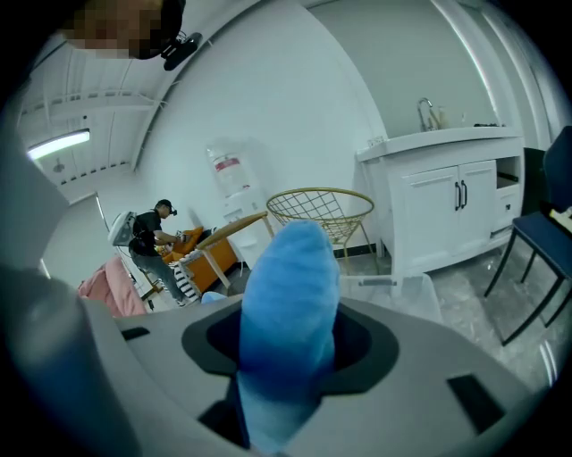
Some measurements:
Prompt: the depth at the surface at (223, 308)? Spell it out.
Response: Seven centimetres.

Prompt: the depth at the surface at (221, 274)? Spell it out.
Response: Sixty-two centimetres.

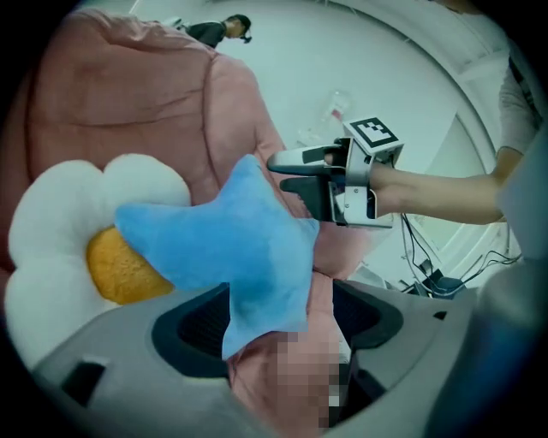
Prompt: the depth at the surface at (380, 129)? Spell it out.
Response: Twelve centimetres.

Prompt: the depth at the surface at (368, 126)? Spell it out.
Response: Thirteen centimetres.

